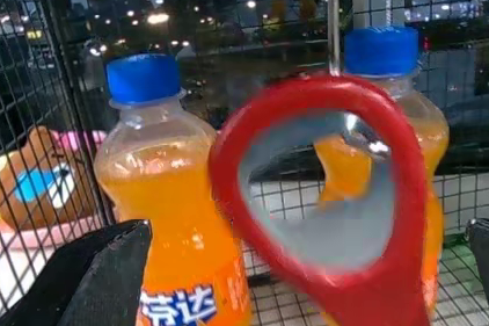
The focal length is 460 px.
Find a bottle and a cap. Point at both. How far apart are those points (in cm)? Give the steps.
Bottle: pixel (152, 159), depth ≈ 19.4 cm
Cap: pixel (377, 50), depth ≈ 18.9 cm
Difference in the image plane ≈ 10.4 cm
Depth difference = 19.4 − 18.9 = 0.5 cm
Straight-line distance = √(difference in the image plane² + depth difference²) = √(10.4² + 0.5²) = 10.4 cm
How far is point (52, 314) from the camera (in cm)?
6.2
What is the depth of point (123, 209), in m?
0.206
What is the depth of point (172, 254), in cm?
21.5
